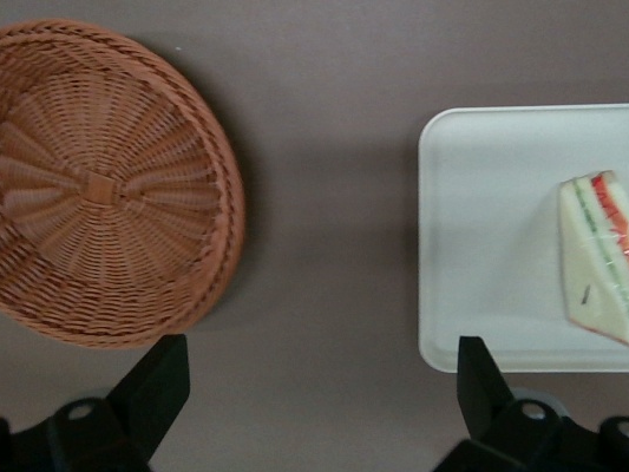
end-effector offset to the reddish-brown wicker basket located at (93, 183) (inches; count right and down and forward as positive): -9.5, -0.7, 11.0
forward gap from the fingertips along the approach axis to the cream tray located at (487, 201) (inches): 10.5
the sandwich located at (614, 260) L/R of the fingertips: right
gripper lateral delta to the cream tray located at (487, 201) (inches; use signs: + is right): 5.2
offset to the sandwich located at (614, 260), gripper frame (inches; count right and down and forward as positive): 8.7, 1.4, 8.0
